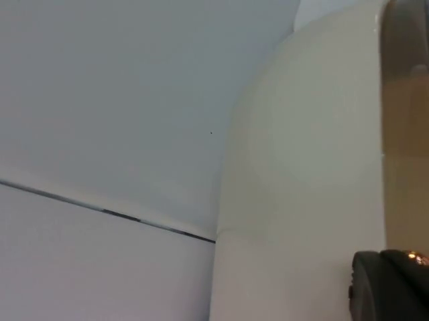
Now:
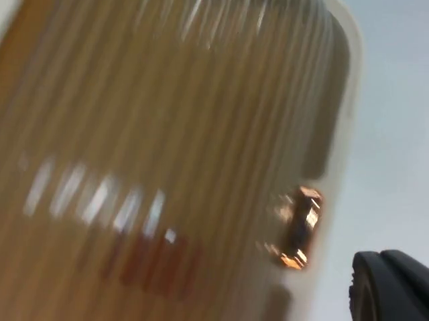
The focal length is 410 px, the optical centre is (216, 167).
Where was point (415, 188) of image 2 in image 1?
out of view
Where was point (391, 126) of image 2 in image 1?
out of view
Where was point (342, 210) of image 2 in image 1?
out of view
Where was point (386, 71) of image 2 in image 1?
out of view
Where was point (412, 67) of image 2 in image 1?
out of view
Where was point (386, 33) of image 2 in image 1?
out of view
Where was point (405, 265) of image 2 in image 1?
on the gripper
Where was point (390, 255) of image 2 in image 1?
on the gripper
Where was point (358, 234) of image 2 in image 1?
out of view
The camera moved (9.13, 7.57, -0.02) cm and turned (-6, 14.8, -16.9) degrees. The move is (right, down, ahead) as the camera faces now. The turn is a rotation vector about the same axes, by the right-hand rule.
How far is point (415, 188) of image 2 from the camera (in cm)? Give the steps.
Match in image 1: out of view, so can't triangulate
Depth by eye ~ 34.2 cm
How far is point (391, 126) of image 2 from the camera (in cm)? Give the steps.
Match in image 1: out of view, so can't triangulate
Depth by eye ~ 36.6 cm
